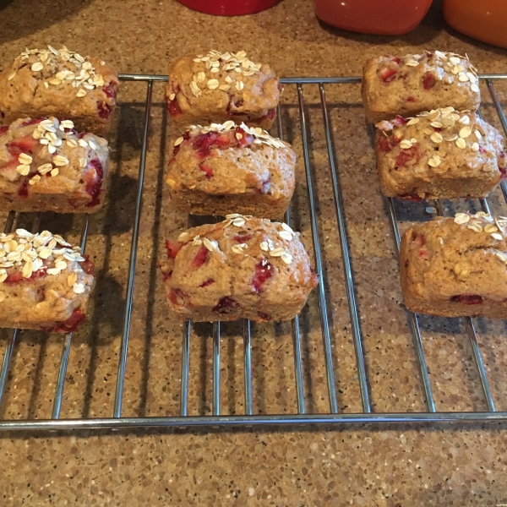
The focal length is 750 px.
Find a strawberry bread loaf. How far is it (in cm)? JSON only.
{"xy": [238, 271], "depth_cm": 46.4}
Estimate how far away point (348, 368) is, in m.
0.50
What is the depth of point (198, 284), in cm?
46.4
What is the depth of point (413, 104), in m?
0.56
